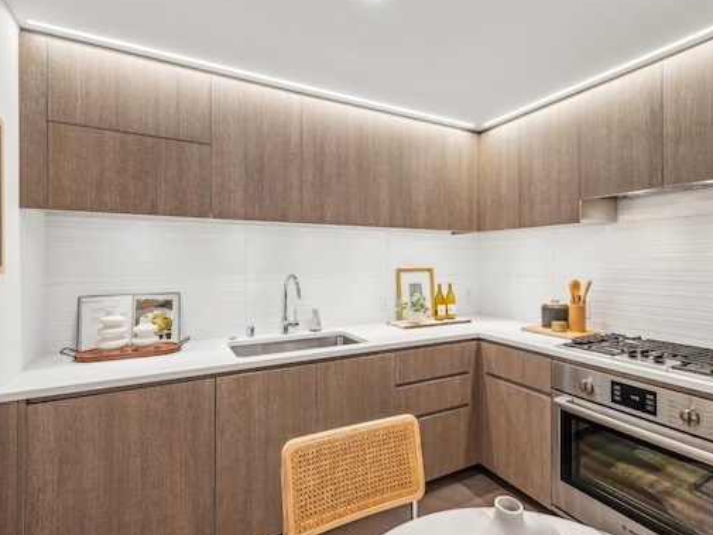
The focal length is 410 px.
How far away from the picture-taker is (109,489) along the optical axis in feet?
5.78

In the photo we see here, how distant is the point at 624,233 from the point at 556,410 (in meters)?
1.15

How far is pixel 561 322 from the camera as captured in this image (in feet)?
8.20

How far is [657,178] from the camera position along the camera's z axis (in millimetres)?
1901

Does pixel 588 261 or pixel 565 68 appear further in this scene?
pixel 588 261

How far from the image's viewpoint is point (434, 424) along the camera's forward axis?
2471 millimetres

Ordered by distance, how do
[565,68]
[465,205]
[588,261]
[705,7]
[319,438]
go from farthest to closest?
[465,205], [588,261], [565,68], [705,7], [319,438]

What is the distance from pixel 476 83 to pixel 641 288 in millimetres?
1539

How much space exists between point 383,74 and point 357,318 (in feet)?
5.33

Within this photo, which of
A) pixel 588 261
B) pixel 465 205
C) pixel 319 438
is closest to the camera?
pixel 319 438

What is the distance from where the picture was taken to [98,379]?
69.0 inches

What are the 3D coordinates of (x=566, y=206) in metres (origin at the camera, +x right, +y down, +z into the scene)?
(1.28, -0.37, 2.38)

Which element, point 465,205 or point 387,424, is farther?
point 465,205

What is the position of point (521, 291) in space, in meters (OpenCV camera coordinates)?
(1.29, 0.18, 3.08)

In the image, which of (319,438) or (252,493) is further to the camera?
(252,493)

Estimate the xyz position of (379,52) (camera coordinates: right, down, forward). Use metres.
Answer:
(0.12, -1.06, 2.00)

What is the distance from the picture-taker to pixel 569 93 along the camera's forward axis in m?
2.37

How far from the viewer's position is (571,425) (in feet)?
6.60

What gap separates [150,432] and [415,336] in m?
1.42

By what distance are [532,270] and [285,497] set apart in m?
2.47

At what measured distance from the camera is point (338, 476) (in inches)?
47.9

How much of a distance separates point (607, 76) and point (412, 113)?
1190 mm

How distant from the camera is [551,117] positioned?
97.9 inches
